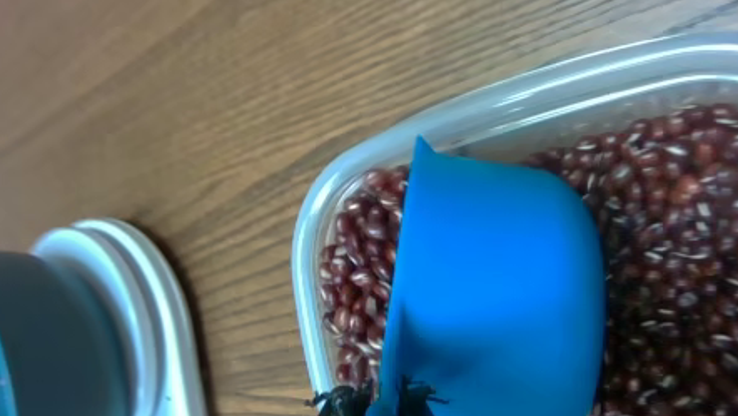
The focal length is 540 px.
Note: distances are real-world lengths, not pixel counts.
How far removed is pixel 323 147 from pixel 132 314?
14.1 cm

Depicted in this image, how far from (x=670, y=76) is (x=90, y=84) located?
0.37 m

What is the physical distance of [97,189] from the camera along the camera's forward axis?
1.260 ft

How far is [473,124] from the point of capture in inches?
5.90

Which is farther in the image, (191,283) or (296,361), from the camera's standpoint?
(191,283)

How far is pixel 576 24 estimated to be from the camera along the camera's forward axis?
0.20 meters

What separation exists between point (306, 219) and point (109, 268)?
0.596ft

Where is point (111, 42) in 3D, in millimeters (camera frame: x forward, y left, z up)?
(369, 171, 110)

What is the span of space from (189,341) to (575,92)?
10.21 inches

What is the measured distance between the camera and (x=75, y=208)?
0.40 m

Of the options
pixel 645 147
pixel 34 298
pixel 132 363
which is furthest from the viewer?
pixel 132 363

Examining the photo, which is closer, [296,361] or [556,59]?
[556,59]

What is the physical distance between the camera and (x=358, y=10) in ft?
0.83

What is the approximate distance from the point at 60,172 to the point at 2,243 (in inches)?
4.61

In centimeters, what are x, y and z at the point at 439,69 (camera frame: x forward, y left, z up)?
(23.0, -3.0, 5.9)

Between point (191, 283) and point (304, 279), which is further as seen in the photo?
point (191, 283)

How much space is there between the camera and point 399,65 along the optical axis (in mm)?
242

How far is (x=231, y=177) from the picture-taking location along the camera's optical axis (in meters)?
0.31

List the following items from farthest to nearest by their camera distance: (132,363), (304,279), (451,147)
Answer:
(132,363), (304,279), (451,147)

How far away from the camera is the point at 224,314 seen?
0.31 m

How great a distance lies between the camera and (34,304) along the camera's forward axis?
26.6 cm

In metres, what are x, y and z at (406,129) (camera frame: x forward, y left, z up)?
(0.159, -0.011, 0.023)

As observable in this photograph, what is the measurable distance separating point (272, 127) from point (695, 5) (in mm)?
195
